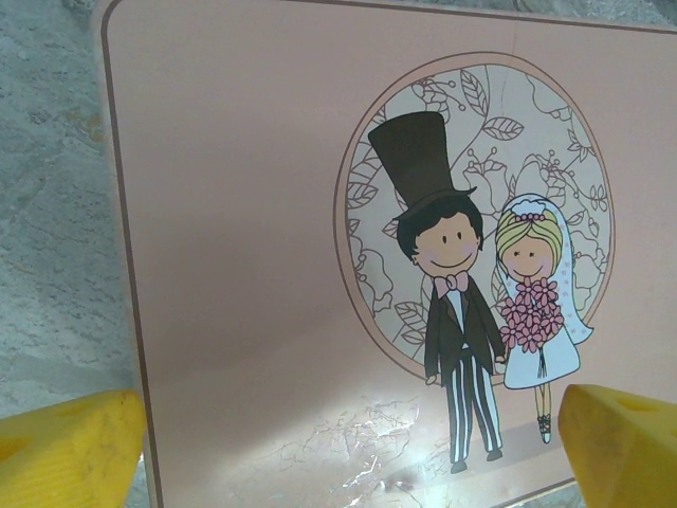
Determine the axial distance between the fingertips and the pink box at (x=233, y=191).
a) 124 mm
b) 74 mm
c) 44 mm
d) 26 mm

c

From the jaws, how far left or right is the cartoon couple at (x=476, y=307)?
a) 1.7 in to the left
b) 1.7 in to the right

b

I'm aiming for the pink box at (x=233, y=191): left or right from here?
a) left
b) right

a

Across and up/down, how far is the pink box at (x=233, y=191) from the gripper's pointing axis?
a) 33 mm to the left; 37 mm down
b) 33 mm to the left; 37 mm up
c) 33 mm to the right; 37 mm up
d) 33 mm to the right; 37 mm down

b

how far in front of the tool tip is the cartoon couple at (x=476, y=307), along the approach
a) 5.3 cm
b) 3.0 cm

a

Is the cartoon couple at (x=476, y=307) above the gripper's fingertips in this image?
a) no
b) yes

b

